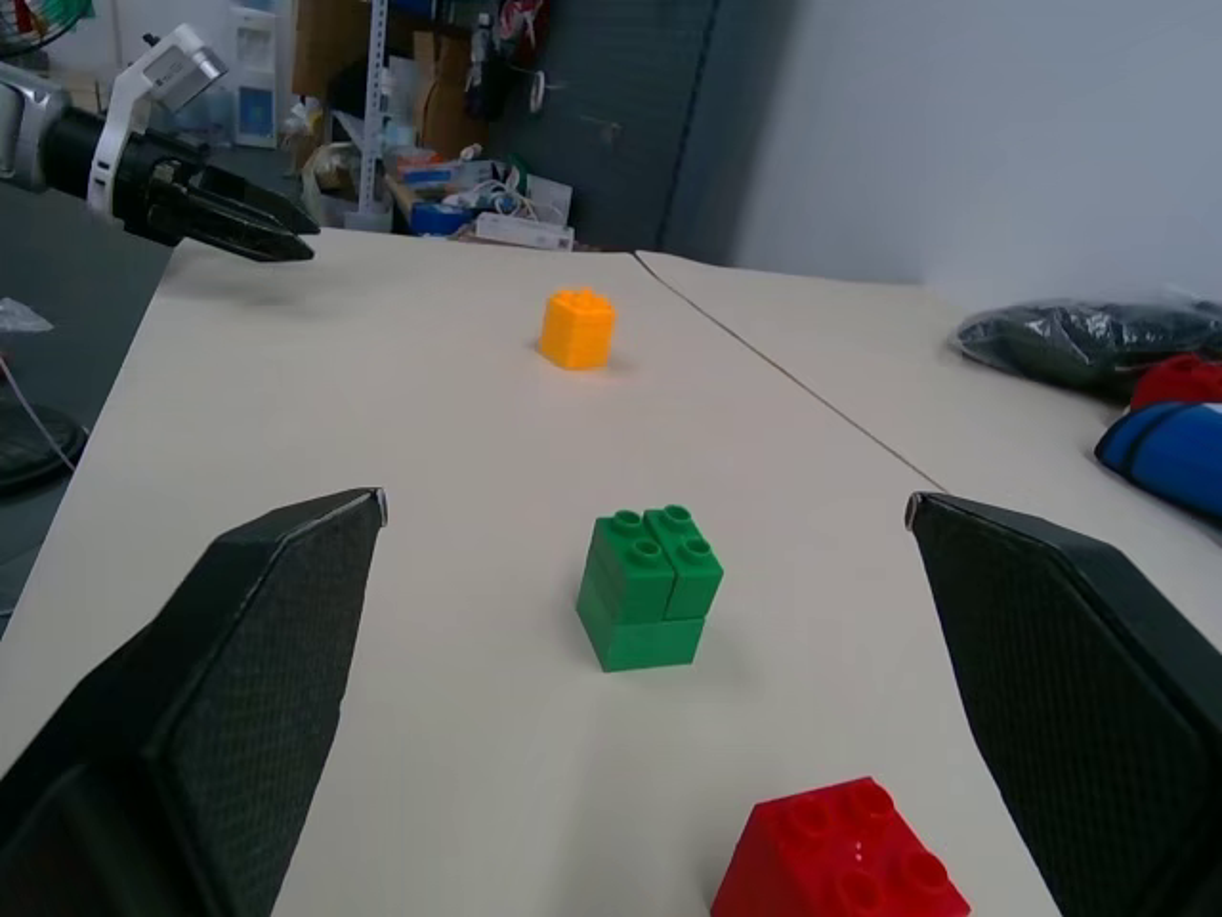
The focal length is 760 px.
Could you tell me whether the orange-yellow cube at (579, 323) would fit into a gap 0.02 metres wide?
No.

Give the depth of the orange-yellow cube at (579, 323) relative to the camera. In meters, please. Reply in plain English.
Somewhere near 0.436 metres.

